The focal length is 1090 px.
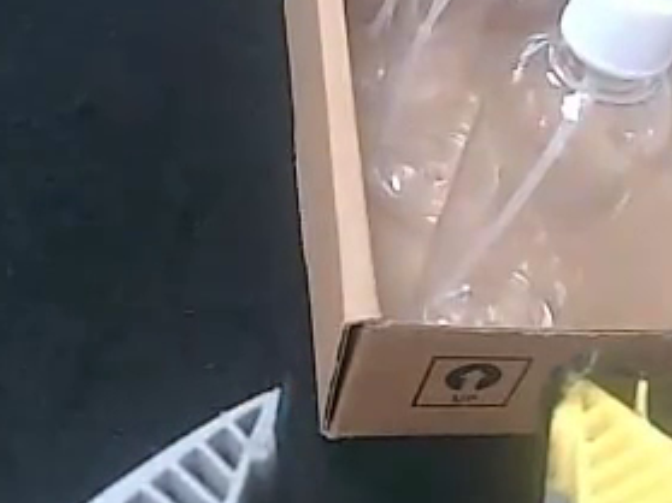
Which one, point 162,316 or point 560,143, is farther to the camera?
point 162,316

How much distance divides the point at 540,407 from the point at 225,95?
5.54 inches

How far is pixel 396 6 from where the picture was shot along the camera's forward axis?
1.047ft

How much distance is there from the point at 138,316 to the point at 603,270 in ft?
0.436

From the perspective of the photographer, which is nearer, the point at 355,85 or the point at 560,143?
the point at 560,143

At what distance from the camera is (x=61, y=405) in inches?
10.58

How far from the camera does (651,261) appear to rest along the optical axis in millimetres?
321

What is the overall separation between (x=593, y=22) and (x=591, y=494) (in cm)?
11.8

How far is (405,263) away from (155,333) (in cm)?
7.2

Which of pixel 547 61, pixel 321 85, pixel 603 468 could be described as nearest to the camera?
pixel 603 468

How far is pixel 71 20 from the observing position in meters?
0.346

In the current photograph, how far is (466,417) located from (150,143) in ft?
0.408

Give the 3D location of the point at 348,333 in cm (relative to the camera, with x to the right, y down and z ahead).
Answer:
(0.3, 1.8, 23.7)

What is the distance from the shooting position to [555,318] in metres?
0.302

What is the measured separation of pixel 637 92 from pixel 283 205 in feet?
0.413

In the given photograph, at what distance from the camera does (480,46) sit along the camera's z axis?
0.285 metres

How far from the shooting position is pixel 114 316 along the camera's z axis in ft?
0.936

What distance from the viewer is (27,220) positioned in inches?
11.78

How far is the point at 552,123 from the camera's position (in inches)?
8.89

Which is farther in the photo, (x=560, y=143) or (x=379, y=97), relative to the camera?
(x=379, y=97)

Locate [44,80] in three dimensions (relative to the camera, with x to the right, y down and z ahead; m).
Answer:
(-0.086, -0.051, 0.329)

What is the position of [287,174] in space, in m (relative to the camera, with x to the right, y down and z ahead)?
(-0.014, -0.023, 0.322)

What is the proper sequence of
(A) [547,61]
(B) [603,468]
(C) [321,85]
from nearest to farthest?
(B) [603,468] → (A) [547,61] → (C) [321,85]
